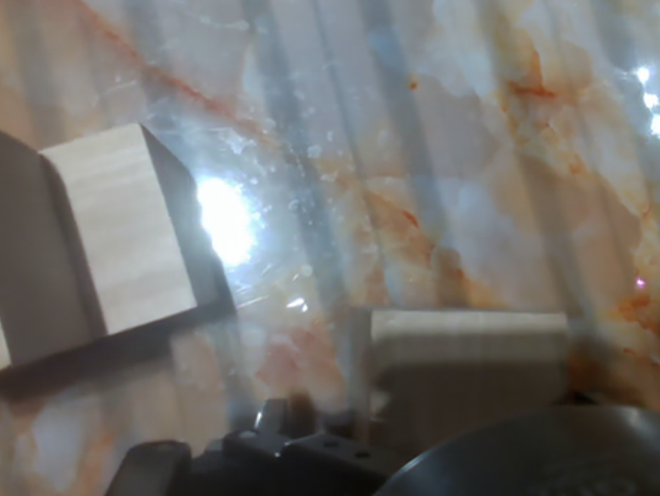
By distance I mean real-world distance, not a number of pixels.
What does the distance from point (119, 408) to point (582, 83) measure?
0.723 ft

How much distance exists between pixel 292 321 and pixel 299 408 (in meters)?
0.03

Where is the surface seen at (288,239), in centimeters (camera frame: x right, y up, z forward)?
(-1.6, 0.3, 25.3)

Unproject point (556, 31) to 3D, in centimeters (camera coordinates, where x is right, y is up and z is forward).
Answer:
(9.0, 8.6, 26.3)

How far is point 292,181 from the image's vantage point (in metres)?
0.26

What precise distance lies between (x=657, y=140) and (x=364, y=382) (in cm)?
15.0

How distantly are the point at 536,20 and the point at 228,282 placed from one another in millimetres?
160

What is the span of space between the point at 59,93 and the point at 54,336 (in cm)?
12.9

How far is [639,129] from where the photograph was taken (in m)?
0.26

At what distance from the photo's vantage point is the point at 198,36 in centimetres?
25.6

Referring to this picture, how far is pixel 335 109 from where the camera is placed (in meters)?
0.26

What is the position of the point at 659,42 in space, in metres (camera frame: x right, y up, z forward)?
(0.131, 0.082, 0.265)

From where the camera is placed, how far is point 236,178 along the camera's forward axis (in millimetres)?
254

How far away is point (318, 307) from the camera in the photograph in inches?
9.93

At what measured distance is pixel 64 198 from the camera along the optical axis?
19.1 centimetres

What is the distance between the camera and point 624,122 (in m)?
0.26

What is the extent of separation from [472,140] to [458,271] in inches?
2.03

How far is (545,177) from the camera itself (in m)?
0.26
